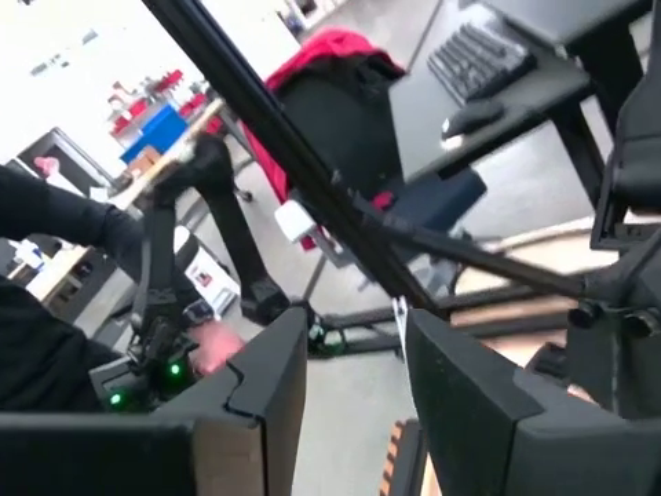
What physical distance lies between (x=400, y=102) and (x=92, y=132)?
4852 millimetres

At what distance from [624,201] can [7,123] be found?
5696 millimetres

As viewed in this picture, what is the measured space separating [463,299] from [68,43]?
222.55 inches

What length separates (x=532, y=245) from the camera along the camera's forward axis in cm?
64.6

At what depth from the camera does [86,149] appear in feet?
16.32

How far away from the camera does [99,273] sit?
3201 mm

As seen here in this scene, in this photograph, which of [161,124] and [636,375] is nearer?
[636,375]

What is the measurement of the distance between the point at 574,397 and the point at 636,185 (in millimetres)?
244

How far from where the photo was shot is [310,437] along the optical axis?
179.0 cm

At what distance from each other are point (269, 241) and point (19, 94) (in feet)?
11.26

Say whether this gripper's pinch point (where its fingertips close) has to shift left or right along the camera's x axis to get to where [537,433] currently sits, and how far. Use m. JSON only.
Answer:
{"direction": "right", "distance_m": 0.018}

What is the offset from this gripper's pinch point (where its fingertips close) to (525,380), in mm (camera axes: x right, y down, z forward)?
(23, 2, -40)

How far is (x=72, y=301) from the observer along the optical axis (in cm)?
300.0

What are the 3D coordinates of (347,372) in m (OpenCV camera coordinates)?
(0.073, 0.539, 1.934)

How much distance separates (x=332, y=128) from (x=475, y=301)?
108.7 centimetres

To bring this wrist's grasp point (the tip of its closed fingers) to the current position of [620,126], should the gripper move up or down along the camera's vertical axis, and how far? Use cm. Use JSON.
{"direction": "up", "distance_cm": 9.1}

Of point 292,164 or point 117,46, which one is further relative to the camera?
point 117,46

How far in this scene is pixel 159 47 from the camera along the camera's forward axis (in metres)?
5.30

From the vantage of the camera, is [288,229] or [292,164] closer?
[292,164]

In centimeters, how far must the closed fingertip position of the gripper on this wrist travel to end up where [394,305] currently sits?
48.9

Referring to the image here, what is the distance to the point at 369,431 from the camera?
163.3 centimetres

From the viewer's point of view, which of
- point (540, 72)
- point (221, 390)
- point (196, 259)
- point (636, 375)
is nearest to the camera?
point (221, 390)

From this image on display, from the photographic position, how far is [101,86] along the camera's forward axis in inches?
197.36

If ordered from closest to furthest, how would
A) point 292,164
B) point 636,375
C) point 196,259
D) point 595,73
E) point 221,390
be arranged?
point 221,390 < point 636,375 < point 292,164 < point 595,73 < point 196,259

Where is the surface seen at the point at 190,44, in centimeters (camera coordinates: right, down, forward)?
(-13.1, -19.0, 41.1)

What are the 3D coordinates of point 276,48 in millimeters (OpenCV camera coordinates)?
(-518, -1883, 4204)

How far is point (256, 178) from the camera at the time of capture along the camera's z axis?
4414 millimetres
